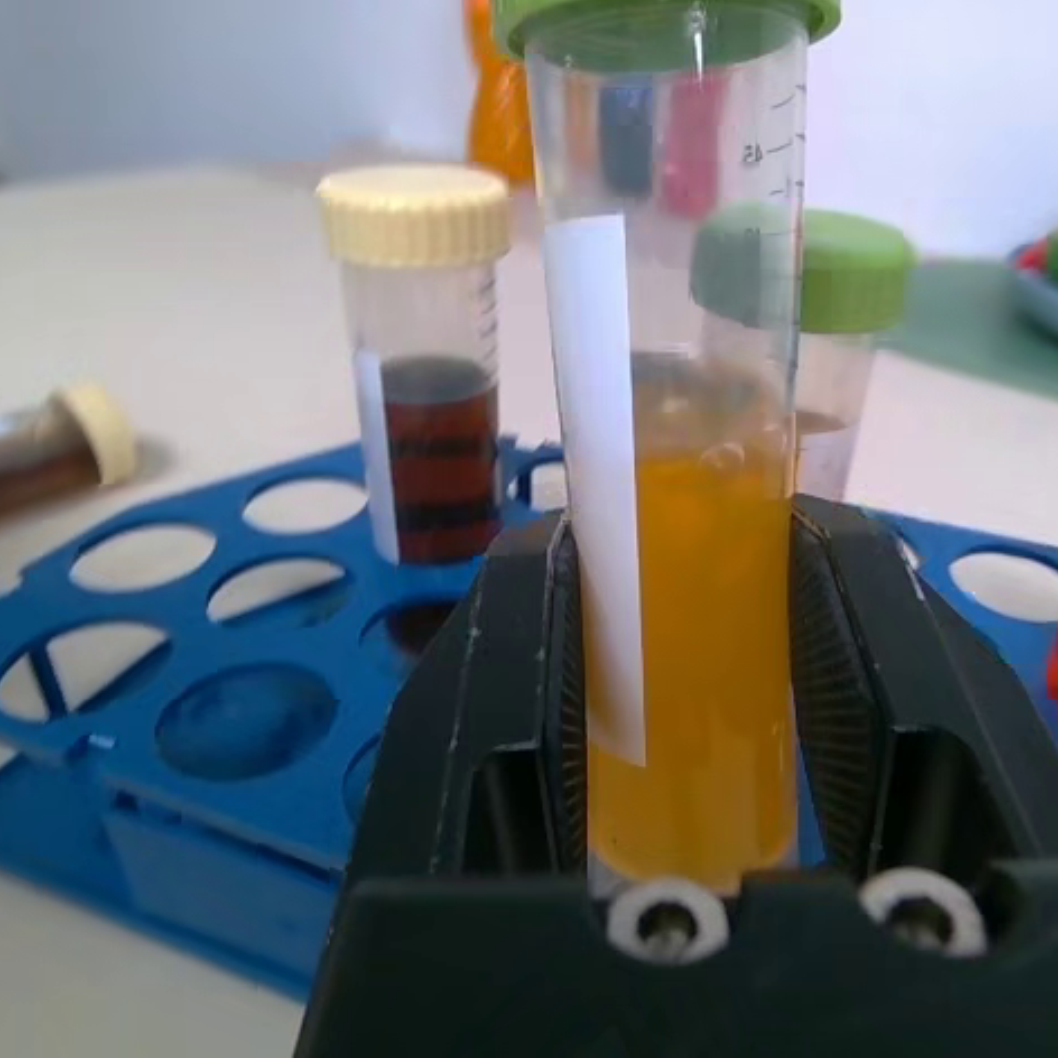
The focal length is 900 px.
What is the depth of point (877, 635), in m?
0.074
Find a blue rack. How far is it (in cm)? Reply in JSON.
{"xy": [184, 801], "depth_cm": 12.6}
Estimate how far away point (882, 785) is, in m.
0.068
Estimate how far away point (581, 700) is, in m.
0.088
